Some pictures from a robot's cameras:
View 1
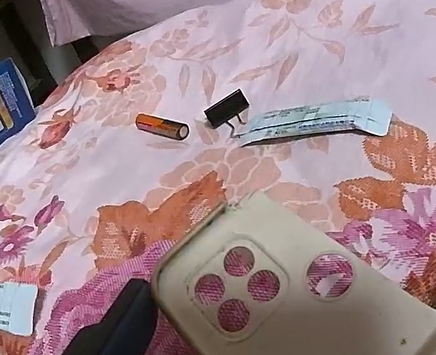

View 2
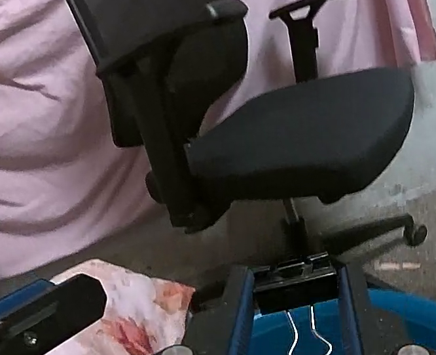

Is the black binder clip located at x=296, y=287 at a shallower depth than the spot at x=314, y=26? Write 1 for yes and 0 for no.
1
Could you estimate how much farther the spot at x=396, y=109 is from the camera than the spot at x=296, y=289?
47.7 cm
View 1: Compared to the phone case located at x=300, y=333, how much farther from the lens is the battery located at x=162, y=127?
14.3 cm
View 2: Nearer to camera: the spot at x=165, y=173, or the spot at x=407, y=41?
The spot at x=165, y=173
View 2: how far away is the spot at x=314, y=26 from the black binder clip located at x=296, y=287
96.7 cm
